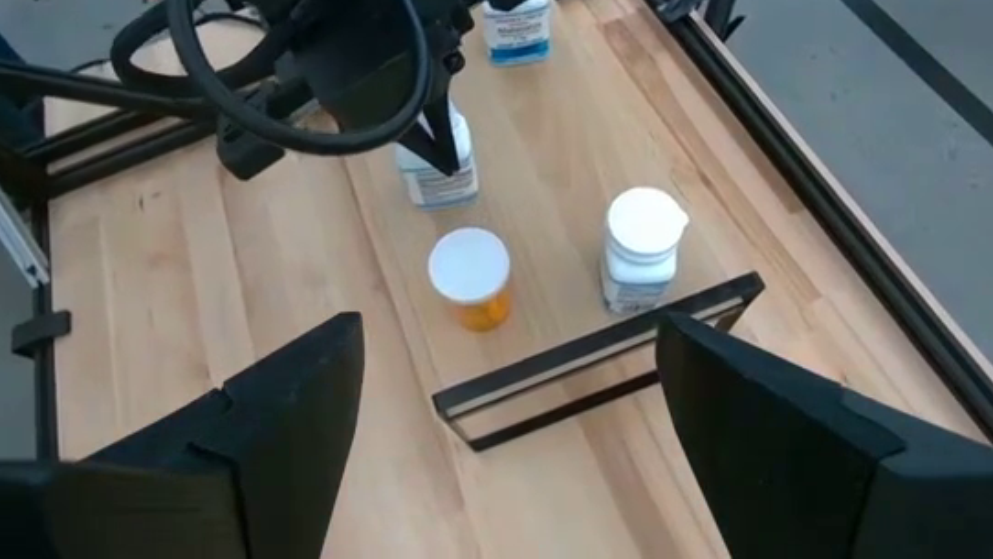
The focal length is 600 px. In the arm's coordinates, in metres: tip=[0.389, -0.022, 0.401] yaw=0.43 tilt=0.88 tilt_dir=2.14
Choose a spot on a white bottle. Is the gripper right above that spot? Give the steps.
White bottle: at (645, 217)
Where the gripper would land: (559, 513)
Offset right in the picture ≈ 0.058 m
Offset up in the picture ≈ 0.124 m
Picture right, in the arm's axes = (cos(yaw), sin(yaw)) = (cos(0.43), sin(0.43)) = (0.909, 0.417)
Picture up, in the arm's axes = (-sin(yaw), cos(yaw)) = (-0.417, 0.909)
Move = offset right × picture right + offset up × picture up = 0.058 × (0.909, 0.417) + 0.124 × (-0.417, 0.909) = (0.001, 0.137) m
New position = tip + move = (0.389, -0.022) + (0.001, 0.137) = (0.390, 0.115) m
Distance to move = √(0.001² + 0.137²) = 0.137 m
Lined up (within 0.02 m)? 0.137 ≥ 0.02, so no
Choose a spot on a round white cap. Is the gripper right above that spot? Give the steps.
Round white cap: at (471, 257)
Where the gripper would land: (559, 513)
Offset right in the picture ≈ -0.036 m
Offset up in the picture ≈ 0.116 m
Picture right, in the arm's axes = (cos(yaw), sin(yaw)) = (cos(0.43), sin(0.43)) = (0.909, 0.417)
Picture up, in the arm's axes = (-sin(yaw), cos(yaw)) = (-0.417, 0.909)
Move = offset right × picture right + offset up × picture up = -0.036 × (0.909, 0.417) + 0.116 × (-0.417, 0.909) = (-0.081, 0.090) m
New position = tip + move = (0.389, -0.022) + (-0.081, 0.090) = (0.308, 0.068) m
Distance to move = √((-0.081)² + 0.090²) = 0.121 m
Lined up (within 0.02 m)? 0.121 ≥ 0.02, so no
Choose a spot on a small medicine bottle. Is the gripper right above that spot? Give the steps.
Small medicine bottle: at (515, 30)
Where the gripper would land: (559, 513)
Offset right in the picture ≈ -0.005 m
Offset up in the picture ≈ 0.315 m
Picture right, in the arm's axes = (cos(yaw), sin(yaw)) = (cos(0.43), sin(0.43)) = (0.909, 0.417)
Picture up, in the arm's axes = (-sin(yaw), cos(yaw)) = (-0.417, 0.909)
Move = offset right × picture right + offset up × picture up = -0.005 × (0.909, 0.417) + 0.315 × (-0.417, 0.909) = (-0.136, 0.284) m
New position = tip + move = (0.389, -0.022) + (-0.136, 0.284) = (0.253, 0.262) m
Distance to move = √((-0.136)² + 0.284²) = 0.315 m
Lined up (within 0.02 m)? 0.315 ≥ 0.02, so no
